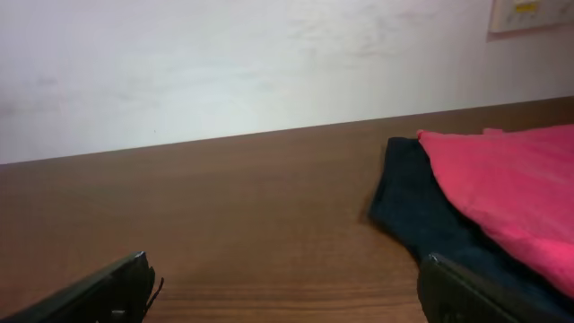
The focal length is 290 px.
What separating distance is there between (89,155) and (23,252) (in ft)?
1.053

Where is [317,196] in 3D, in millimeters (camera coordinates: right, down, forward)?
(46, 51, 409)

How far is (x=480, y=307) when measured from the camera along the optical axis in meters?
0.067

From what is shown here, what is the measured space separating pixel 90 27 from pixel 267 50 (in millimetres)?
340

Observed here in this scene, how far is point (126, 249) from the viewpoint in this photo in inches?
14.55

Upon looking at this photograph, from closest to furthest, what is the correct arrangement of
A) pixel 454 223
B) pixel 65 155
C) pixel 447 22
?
pixel 454 223 < pixel 447 22 < pixel 65 155

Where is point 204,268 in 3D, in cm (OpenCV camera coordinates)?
(-8.8, 12.0, 32.3)

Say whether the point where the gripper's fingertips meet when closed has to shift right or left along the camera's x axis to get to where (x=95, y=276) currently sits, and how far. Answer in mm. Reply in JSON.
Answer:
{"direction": "left", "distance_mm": 47}

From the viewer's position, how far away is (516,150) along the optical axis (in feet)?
1.314

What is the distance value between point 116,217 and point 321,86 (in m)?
0.431

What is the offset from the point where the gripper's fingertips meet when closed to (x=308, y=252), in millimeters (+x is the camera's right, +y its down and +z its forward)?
(27, 67, 227)

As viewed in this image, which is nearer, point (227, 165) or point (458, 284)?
point (458, 284)

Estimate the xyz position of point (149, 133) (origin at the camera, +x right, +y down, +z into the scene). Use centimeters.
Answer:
(-30.3, -6.1, 65.1)

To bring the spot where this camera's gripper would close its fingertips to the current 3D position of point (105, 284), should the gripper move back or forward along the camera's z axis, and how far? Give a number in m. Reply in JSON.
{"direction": "back", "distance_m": 0.023}

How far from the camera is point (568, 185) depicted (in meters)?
0.328

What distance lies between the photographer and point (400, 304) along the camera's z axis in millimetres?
253

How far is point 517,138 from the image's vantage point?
0.427 metres

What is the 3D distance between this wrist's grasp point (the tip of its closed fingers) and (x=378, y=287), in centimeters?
21.5

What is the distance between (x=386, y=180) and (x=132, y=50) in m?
0.527

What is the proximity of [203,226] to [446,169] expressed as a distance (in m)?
0.328

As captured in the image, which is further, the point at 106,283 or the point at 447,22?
the point at 447,22

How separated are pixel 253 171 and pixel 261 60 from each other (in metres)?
0.225

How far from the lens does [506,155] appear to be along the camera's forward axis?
1.288ft

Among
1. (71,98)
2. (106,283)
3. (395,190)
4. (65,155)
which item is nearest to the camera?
(106,283)

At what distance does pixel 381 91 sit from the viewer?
1.927 feet

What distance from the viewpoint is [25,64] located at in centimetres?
58.6

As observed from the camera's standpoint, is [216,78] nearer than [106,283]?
No
